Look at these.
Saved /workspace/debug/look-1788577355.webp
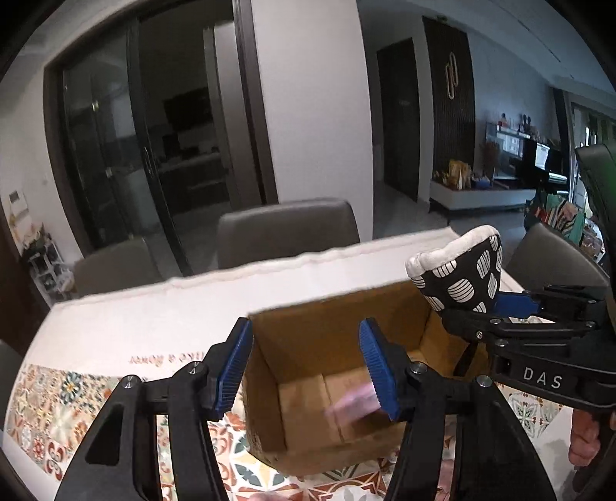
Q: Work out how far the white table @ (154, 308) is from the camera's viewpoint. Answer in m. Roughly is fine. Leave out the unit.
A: 0.47
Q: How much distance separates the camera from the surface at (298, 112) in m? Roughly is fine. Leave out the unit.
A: 1.07
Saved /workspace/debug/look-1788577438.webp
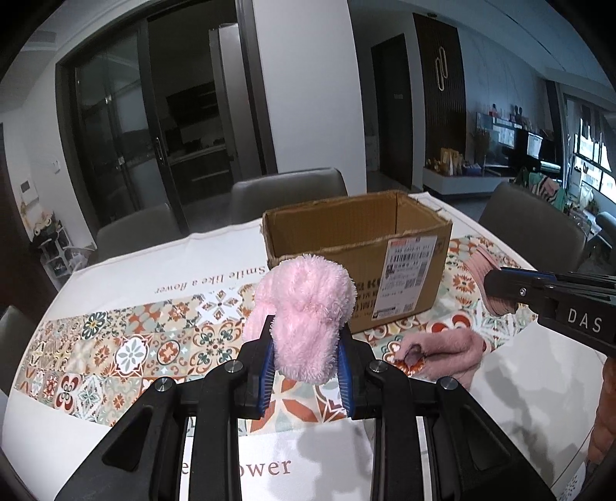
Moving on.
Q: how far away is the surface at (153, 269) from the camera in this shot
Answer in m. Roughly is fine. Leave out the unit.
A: 0.55
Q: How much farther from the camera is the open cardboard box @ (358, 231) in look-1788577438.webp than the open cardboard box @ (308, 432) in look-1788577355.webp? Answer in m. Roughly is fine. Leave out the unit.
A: 0.16
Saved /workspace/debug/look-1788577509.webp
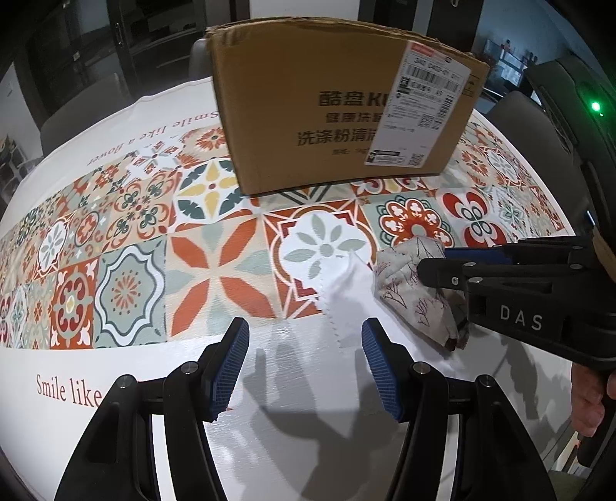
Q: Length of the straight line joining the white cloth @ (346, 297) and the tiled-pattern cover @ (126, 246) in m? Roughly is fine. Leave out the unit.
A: 0.21
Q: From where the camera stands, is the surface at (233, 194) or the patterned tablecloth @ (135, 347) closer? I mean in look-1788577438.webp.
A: patterned tablecloth @ (135, 347)
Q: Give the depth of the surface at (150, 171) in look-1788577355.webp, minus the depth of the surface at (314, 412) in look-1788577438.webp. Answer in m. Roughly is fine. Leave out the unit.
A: 0.89
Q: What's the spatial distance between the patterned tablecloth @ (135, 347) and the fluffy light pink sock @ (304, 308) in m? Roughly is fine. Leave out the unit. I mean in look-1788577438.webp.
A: 0.43
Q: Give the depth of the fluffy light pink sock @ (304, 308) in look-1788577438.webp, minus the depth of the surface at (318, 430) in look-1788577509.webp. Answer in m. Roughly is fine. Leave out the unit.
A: -0.04
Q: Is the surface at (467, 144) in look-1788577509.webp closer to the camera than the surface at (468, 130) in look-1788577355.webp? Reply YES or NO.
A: YES
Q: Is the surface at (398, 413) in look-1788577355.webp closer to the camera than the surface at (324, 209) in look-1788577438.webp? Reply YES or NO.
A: YES
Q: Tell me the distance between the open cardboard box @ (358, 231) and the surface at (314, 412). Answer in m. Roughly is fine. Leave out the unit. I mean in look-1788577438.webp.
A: 0.29
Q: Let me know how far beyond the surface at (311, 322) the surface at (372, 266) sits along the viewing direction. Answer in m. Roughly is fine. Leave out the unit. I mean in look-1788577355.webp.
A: 0.28
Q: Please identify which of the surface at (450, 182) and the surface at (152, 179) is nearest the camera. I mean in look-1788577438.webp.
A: surface at (152, 179)
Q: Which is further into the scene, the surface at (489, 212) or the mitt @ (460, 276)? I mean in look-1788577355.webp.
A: surface at (489, 212)
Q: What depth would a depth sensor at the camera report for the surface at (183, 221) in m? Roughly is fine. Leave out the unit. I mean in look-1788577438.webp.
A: 1.54
